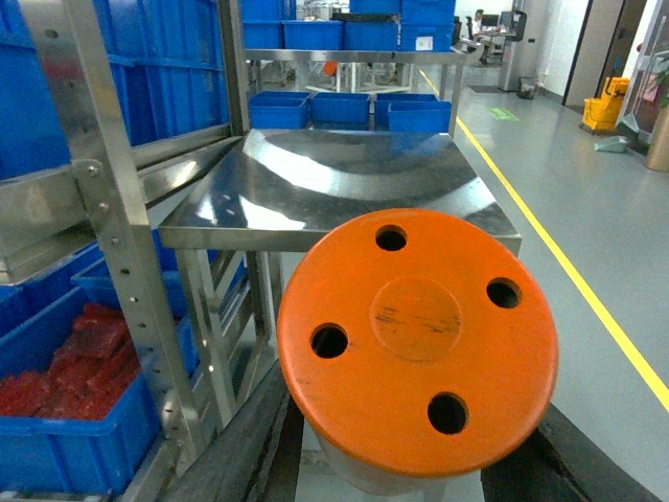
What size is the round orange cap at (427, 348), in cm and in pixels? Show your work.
Physical span ≈ 4.4 cm
Edge pixels: (290, 280), (546, 407)
Span in pixels = √((546 - 290)² + (407 - 280)²) = 286 px
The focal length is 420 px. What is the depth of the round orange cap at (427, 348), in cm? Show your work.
Distance = focal length · physical span / span in pixels = 420 · 4.4 / 286 = 6.5 cm
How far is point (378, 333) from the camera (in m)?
0.065
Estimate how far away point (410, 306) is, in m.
0.065
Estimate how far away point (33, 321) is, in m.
0.909
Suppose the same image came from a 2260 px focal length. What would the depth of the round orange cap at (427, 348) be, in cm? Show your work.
Distance = focal length · physical span / span in pixels = 2260 · 4.4 / 286 = 34.8 cm
